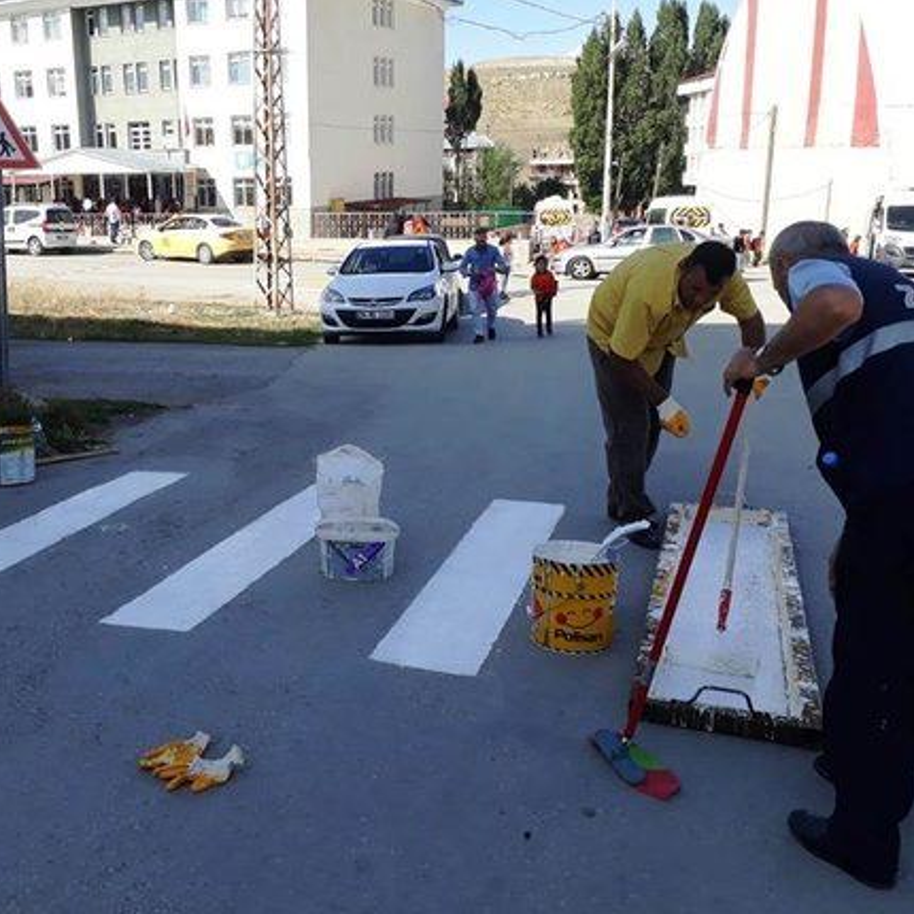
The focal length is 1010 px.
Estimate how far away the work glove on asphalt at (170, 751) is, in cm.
369.3
